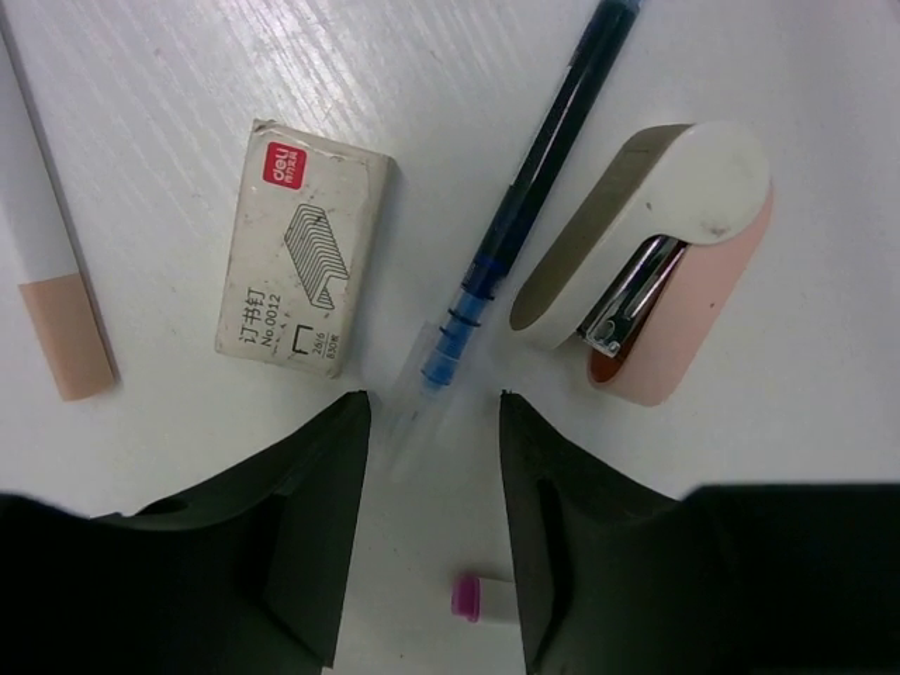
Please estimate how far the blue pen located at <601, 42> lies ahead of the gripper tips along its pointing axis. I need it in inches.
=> Roughly 2.0 in
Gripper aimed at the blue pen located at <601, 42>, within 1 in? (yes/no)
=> No
